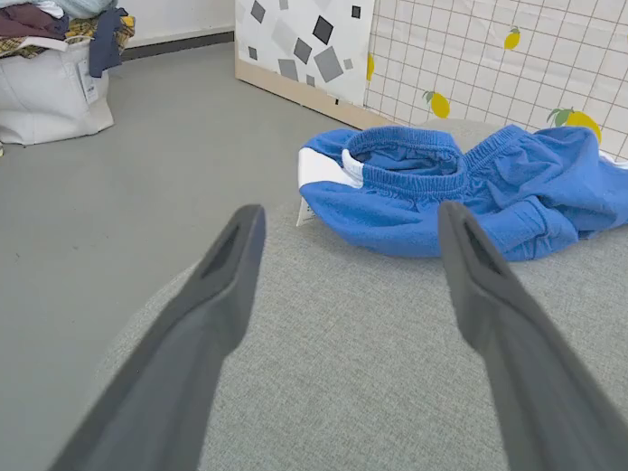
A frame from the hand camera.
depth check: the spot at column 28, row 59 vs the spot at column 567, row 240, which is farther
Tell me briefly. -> My answer is the spot at column 28, row 59.
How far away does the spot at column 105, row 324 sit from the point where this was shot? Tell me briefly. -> Roughly 763 mm.
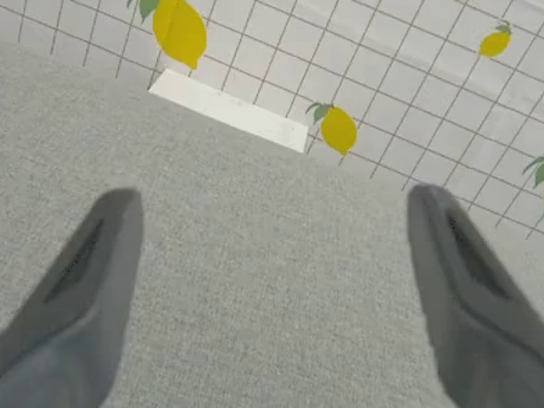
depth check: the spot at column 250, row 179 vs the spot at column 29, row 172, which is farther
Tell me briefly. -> My answer is the spot at column 250, row 179.
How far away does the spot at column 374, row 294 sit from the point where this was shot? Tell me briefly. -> Roughly 334 mm.
